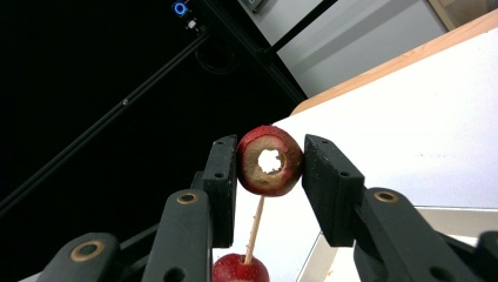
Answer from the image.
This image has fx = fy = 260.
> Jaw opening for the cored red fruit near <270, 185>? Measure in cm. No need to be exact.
2 cm
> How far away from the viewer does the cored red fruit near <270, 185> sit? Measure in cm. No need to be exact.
8 cm
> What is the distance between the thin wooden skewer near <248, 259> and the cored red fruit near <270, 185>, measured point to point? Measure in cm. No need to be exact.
5 cm
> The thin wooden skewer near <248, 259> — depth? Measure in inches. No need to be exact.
5 in
